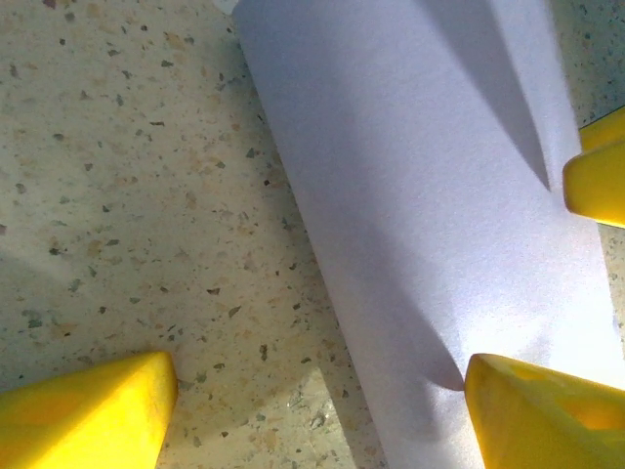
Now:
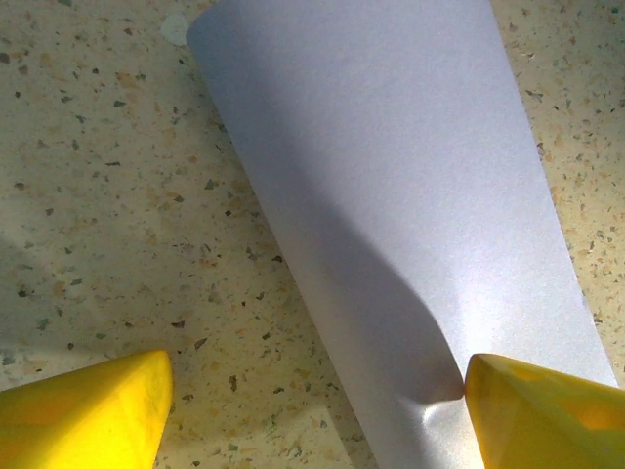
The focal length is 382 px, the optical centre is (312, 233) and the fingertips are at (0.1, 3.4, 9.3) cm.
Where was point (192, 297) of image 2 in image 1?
[229, 264]
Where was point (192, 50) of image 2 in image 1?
[239, 26]
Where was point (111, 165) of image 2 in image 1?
[155, 125]
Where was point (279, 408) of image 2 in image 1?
[306, 378]
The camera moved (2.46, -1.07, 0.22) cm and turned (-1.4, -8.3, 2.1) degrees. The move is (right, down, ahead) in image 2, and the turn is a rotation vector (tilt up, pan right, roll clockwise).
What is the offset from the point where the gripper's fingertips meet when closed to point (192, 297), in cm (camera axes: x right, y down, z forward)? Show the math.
In image 1: (229, 264)
Lens distortion: small
Corrected for the turn = (229, 264) rotated by (1.4, 8.3, -2.1) degrees = (287, 256)
Parallax in x = 287 - 192 = 95 px
Pixels from centre = 287 - 312 = -25 px
Depth = (focal length * move right - pixels from centre * move ahead) / parallax = (382 * 2.46 - (-25) * 0.22) / 95 = (939.72 - (-5.5)) / 95 = 945.22 / 95 = 9.9 cm
Right of the camera = (x - centre x) * depth / focal length = (192 - 312) * 9.9 / 382 = -3.1 cm
Down from the camera = (y - centre y) * depth / focal length = (297 - 233) * 9.9 / 382 = 1.7 cm
From the fingertips = (right, down, depth) - fingertips = (-3.1, 1.7, 9.9) - (0.1, 3.4, 9.3) = (-3.2, -1.7, 0.6) cm
Between the fingers? maybe
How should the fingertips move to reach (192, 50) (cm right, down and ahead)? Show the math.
In image 1: (239, 26)
Lens distortion: small
Corrected for the turn = (239, 26) rotated by (1.4, 8.3, -2.1) degrees = (287, 20)
Parallax in x = 287 - 192 = 95 px
Pixels from centre = 287 - 312 = -25 px
Depth = (focal length * move right - pixels from centre * move ahead) / parallax = (382 * 2.46 - (-25) * 0.22) / 95 = (939.72 - (-5.5)) / 95 = 945.22 / 95 = 9.9 cm
Right of the camera = (x - centre x) * depth / focal length = (192 - 312) * 9.9 / 382 = -3.1 cm
Down from the camera = (y - centre y) * depth / focal length = (50 - 233) * 9.9 / 382 = -4.7 cm
From the fingertips = (right, down, depth) - fingertips = (-3.1, -4.7, 9.9) - (0.1, 3.4, 9.3) = (-3.2, -8.1, 0.6) cm
Between the fingers? no
